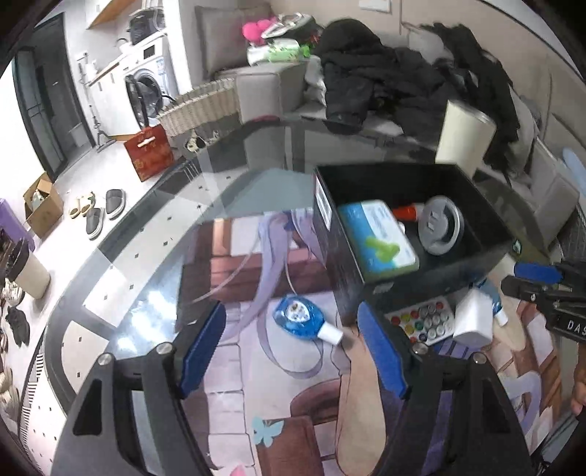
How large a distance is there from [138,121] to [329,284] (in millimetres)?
1743

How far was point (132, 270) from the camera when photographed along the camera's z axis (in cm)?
21.6

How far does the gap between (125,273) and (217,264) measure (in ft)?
0.418

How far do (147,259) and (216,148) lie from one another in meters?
0.265

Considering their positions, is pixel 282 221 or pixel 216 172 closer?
pixel 282 221

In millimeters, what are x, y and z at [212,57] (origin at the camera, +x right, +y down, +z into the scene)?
(-443, -1041, 875)

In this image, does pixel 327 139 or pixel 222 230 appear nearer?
pixel 222 230

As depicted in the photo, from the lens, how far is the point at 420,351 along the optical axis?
64 millimetres

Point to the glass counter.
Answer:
[154,242]

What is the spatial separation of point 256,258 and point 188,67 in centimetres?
129.2

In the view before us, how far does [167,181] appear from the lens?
32.6 cm

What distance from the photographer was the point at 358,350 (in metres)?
0.158

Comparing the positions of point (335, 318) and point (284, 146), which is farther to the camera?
point (284, 146)

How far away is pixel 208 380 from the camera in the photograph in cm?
14.4

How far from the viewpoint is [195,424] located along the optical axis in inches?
4.69

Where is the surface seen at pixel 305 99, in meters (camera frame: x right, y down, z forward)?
(0.056, -0.584, 0.773)

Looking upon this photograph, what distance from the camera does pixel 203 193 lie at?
297 millimetres

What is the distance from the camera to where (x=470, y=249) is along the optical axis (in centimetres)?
19.0
